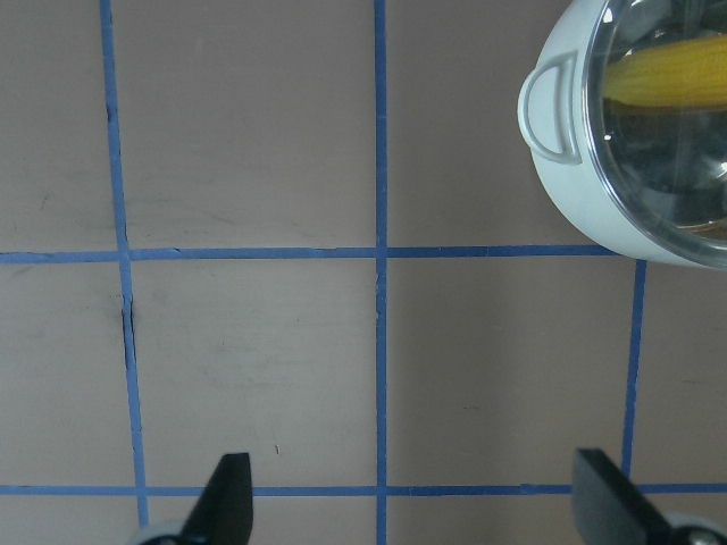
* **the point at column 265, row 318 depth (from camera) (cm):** 49.6
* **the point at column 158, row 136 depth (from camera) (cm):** 47.3
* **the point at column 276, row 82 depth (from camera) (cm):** 46.5
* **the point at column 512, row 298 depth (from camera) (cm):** 49.1
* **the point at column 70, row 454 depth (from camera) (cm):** 51.9
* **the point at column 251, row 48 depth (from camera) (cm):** 46.1
